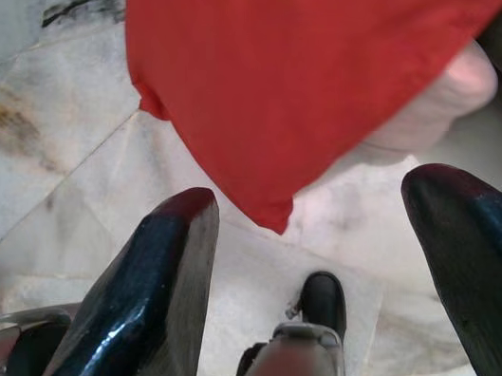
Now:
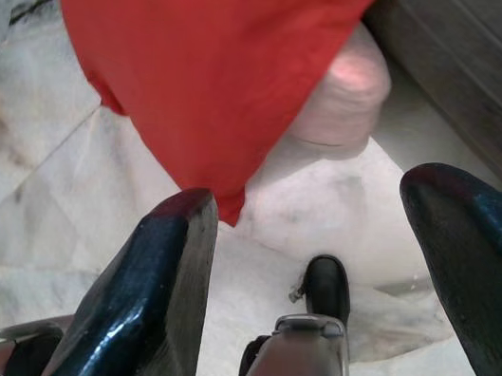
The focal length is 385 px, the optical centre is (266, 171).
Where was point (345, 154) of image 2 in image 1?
[398, 160]
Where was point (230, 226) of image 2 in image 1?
[277, 234]
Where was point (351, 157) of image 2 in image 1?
[404, 163]
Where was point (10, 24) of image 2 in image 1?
[43, 26]
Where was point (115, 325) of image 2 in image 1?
on the gripper
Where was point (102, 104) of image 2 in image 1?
[141, 108]
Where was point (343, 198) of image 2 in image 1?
[395, 205]
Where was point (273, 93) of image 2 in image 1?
[387, 94]
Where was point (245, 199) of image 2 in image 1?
[293, 207]
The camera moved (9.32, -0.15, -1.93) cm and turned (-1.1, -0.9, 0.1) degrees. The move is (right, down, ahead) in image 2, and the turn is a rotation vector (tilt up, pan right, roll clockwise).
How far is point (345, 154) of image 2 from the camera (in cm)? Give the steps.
In image 1: (398, 160)
Lens distortion: small
With the camera's turn undone = (398, 160) rotated by (1.1, 0.9, -0.1) degrees = (405, 152)
Parallax in x = 405 − 345 = 60 px
Pixels from centre = 405 − 266 = 139 px
Depth = (focal length × move right − pixels from centre × move ahead) / parallax = (385 × 9.32 − 139 × (-1.93)) / 60 = (3588.2 − (-268.27)) / 60 = 3856.47 / 60 = 64.3 cm
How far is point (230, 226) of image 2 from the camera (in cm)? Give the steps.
In image 1: (277, 234)
Lens distortion: small
With the camera's turn undone = (277, 234) rotated by (1.1, 0.9, -0.1) degrees = (283, 226)
Parallax in x = 283 − 230 = 53 px
Pixels from centre = 283 − 266 = 17 px
Depth = (focal length × move right − pixels from centre × move ahead) / parallax = (385 × 9.32 − 17 × (-1.93)) / 53 = (3588.2 − (-32.81)) / 53 = 3621.01 / 53 = 68.3 cm
